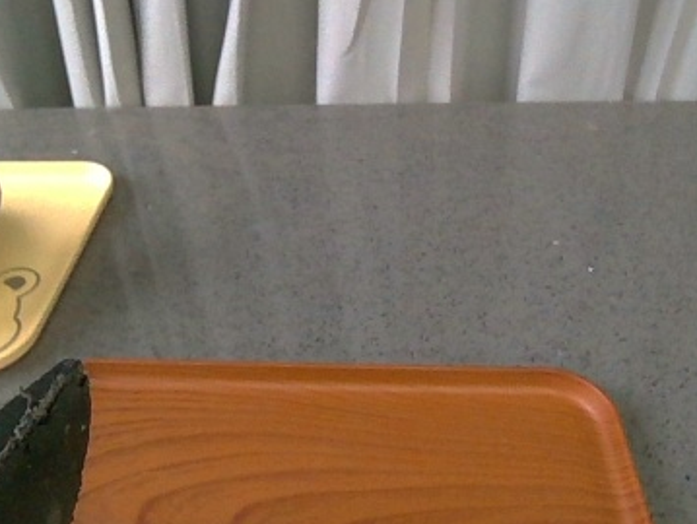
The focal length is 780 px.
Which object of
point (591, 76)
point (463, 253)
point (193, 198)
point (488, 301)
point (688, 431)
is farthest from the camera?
point (591, 76)

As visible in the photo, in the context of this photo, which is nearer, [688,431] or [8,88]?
[688,431]

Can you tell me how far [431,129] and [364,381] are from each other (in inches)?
12.13

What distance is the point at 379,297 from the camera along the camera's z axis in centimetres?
48.8

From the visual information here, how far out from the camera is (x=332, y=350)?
0.45 m

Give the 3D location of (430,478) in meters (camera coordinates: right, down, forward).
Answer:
(0.039, 0.103, 0.376)

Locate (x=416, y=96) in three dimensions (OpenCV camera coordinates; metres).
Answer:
(0.062, -0.153, 0.704)

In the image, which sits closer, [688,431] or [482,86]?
[688,431]

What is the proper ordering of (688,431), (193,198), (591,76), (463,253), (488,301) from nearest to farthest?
(688,431) → (488,301) → (463,253) → (193,198) → (591,76)

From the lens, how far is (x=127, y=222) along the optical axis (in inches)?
22.04

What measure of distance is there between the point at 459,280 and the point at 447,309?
1.19 inches

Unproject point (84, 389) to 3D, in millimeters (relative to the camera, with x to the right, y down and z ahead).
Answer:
(-33, 16, 99)

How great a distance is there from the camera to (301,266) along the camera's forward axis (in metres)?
0.52

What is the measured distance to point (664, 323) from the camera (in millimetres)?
464

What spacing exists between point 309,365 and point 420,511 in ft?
0.34

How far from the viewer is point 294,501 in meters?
0.37

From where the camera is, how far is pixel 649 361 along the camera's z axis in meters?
0.44

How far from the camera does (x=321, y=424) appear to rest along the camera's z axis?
405mm

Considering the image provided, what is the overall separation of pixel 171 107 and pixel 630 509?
522mm

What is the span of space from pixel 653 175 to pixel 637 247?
0.10 metres

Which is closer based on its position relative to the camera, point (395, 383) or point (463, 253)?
point (395, 383)

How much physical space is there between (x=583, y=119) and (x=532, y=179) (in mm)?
122

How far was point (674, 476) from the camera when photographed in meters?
0.38
